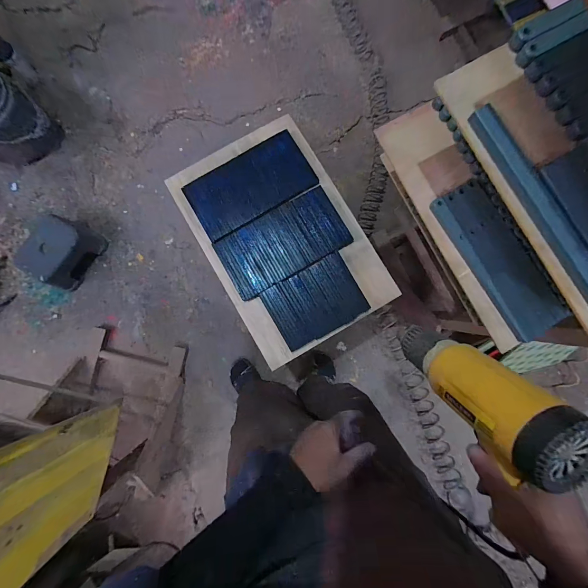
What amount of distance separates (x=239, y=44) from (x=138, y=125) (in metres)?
0.632

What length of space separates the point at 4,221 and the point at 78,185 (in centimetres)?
37.3

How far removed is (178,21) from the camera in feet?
4.786

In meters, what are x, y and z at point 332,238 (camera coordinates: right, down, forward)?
(0.106, -0.152, 0.821)

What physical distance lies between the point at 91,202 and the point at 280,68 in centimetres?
113.2

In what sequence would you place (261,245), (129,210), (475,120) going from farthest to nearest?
(129,210), (261,245), (475,120)

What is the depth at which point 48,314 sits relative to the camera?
131.6cm

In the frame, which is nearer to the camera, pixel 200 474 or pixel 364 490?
pixel 364 490

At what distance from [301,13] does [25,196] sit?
1568 millimetres

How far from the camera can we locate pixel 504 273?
466 millimetres

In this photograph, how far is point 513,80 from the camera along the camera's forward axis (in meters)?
0.336

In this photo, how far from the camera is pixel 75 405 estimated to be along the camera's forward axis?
4.027 feet

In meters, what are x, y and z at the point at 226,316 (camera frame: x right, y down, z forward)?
(-0.308, 0.105, 1.377)

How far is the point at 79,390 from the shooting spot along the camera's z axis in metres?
1.248

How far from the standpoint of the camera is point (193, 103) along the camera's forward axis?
4.597ft

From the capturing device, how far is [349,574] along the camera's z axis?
246 mm

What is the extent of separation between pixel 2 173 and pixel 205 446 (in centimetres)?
157.9

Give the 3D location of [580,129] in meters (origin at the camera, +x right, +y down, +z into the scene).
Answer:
(0.311, -0.178, 0.326)

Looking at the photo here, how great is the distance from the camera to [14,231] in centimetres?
140.7

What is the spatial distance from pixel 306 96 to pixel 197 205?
0.973 metres

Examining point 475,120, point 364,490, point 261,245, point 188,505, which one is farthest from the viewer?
point 188,505

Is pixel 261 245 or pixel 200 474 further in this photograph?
pixel 200 474

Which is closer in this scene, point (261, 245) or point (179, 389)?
point (261, 245)
